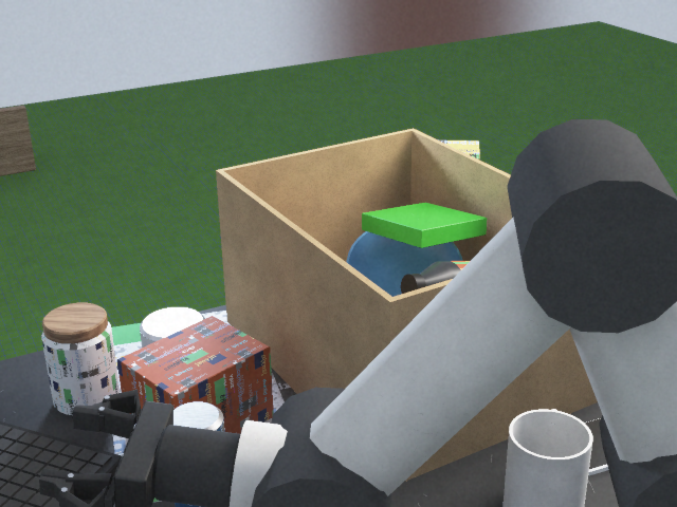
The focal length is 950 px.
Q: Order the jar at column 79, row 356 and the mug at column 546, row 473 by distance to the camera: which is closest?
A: the mug
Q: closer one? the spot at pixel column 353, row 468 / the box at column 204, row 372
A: the spot at pixel column 353, row 468
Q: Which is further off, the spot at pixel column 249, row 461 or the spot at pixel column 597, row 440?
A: the spot at pixel column 597, row 440
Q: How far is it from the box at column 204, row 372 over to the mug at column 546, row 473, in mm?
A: 366 mm
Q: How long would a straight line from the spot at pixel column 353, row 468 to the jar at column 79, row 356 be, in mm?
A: 462 mm
